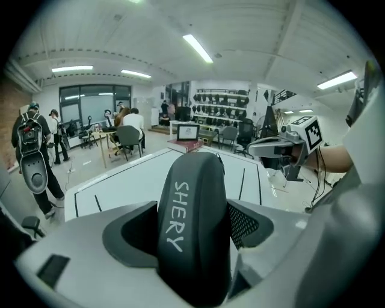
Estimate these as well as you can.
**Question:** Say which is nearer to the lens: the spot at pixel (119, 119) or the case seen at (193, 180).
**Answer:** The spot at pixel (119, 119) and the case seen at (193, 180) differ in depth, and the closer of them is the case seen at (193, 180).

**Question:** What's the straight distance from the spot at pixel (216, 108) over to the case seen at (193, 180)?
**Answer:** The distance separating the spot at pixel (216, 108) and the case seen at (193, 180) is roughly 346 centimetres.

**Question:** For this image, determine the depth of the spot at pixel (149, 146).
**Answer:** Looking through the camera, the spot at pixel (149, 146) is about 286 centimetres away.

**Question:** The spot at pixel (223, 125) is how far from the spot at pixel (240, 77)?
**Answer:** Straight-line distance, the spot at pixel (240, 77) to the spot at pixel (223, 125): 205 centimetres.

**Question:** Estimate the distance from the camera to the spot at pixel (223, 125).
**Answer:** From the look of it, the spot at pixel (223, 125) is 310 centimetres from the camera.

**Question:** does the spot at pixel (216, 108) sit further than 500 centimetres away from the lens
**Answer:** No.

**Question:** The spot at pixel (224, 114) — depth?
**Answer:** The depth at the spot at pixel (224, 114) is 294 centimetres.

